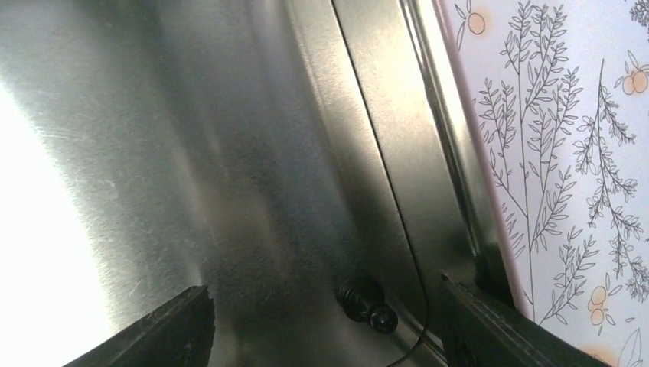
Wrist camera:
Depth estimate for the surface at (102, 234), please.
A) 5.4 cm
B) 10.1 cm
C) 2.9 cm
D) 1.6 cm
B)
Tell me the distance from the viewpoint to the surface at (536, 71).
A) 14.0 cm
B) 20.4 cm
A)
In this picture, how far from the camera is the surface at (63, 147)?
A) 2.8 cm
B) 5.2 cm
C) 9.7 cm
C)
Which is at a greater distance from the camera, the surface at (582, 86) or the surface at (300, 340)?
A) the surface at (300, 340)
B) the surface at (582, 86)
B)
Please report the distance between the lens and the surface at (81, 192).
A) 5.9 cm
B) 9.9 cm
B)
Let me check the distance from the surface at (63, 147) to the surface at (582, 86).
A) 30.9 cm
B) 20.4 cm
B)
How far apart, point to point, are the surface at (536, 71) and the surface at (300, 340)?
A) 21.1 cm
B) 14.6 cm
B)
What's the depth to the surface at (271, 82)?
A) 17.6 cm
B) 11.2 cm
B)
